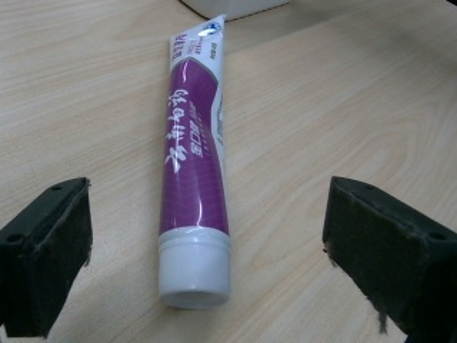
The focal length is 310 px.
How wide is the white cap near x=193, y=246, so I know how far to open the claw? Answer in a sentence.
The white cap near x=193, y=246 is roughly 26 millimetres across.
